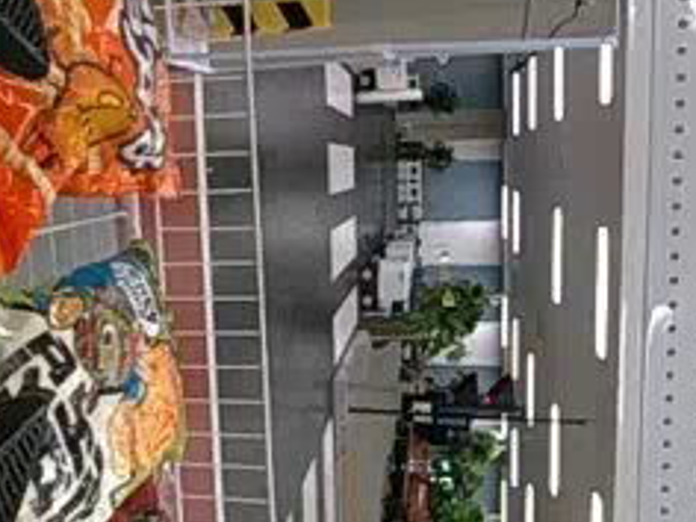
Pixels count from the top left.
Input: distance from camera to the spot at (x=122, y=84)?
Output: Depth: 31.8 cm.
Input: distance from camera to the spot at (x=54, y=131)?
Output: Depth: 27.4 cm.
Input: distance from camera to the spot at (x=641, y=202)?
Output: Depth: 42.4 cm.
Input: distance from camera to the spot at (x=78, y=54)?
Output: Depth: 28.3 cm.
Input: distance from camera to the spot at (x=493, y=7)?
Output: Depth: 198.0 cm.
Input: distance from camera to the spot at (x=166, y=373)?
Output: Depth: 41.4 cm.
